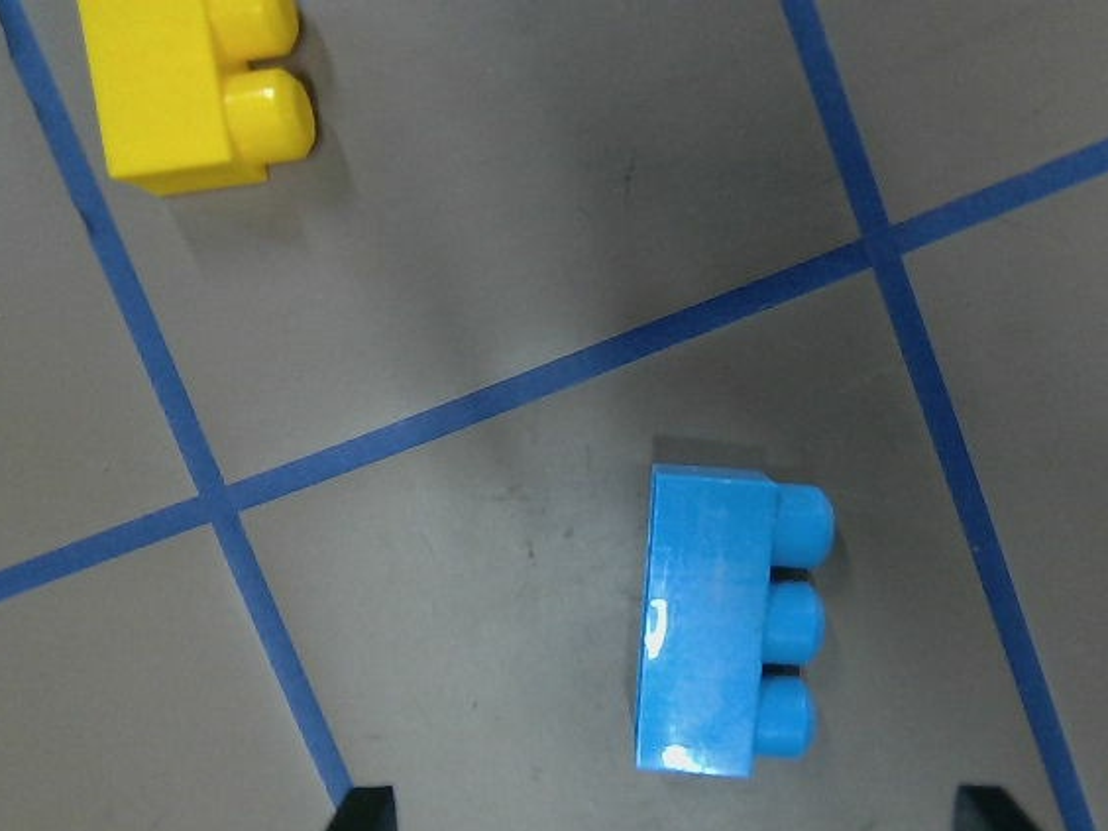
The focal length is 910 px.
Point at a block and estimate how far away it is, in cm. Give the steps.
Location: (716, 708)
Edges: (723, 774), (745, 470)
Size in pixels = √((745 − 723)² + (774 − 470)²) = 305 px
True size ≈ 9.7 cm
Depth = focal length × true size ÷ size in pixels = 910 × 9.7 ÷ 305 = 28.9 cm
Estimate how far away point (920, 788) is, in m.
0.32
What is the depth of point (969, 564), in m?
0.31
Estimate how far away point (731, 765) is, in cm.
28.8
